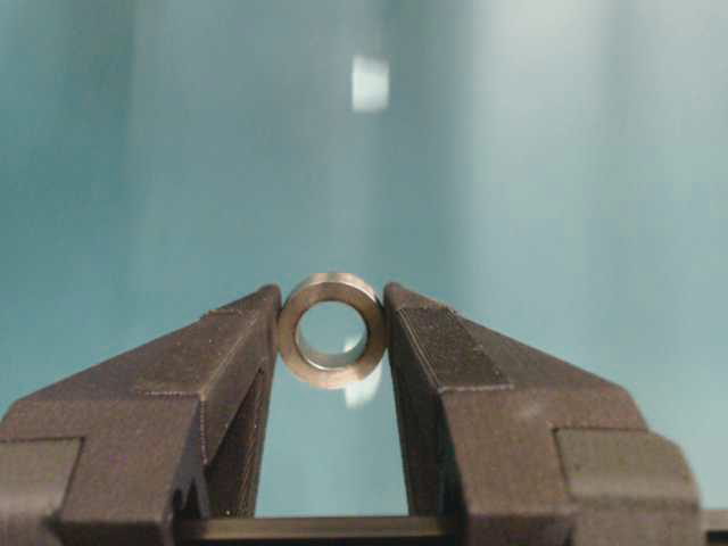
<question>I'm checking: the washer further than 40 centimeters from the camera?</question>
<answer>No</answer>
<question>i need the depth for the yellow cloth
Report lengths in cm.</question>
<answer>Can't see any yellow cloth</answer>
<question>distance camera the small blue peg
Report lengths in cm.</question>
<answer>Not in frame</answer>
